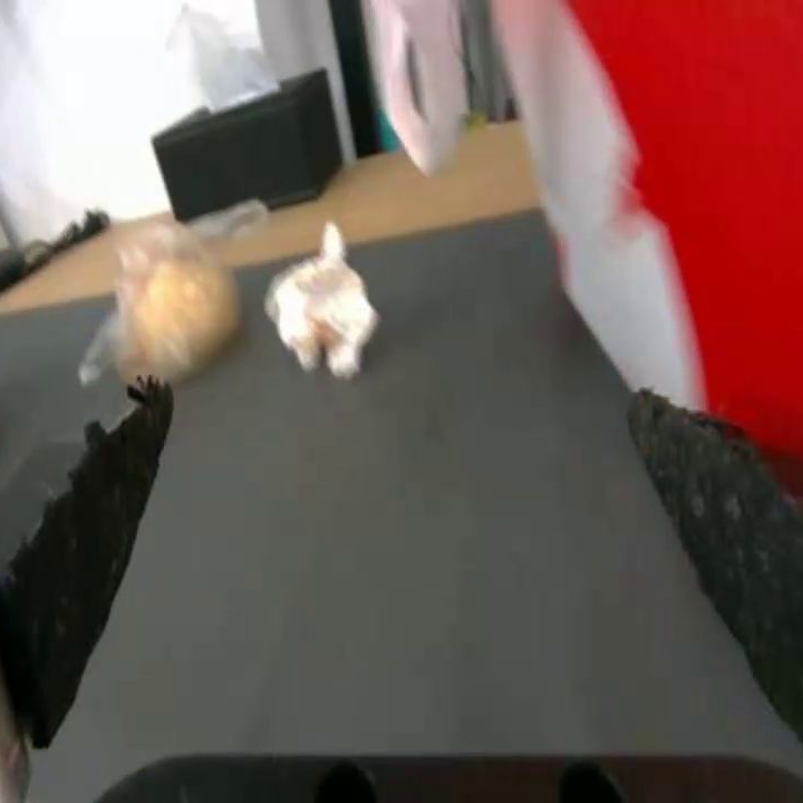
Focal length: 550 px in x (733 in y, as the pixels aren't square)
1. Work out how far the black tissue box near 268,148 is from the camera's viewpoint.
It's 643mm away.
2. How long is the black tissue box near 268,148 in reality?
About 230mm.
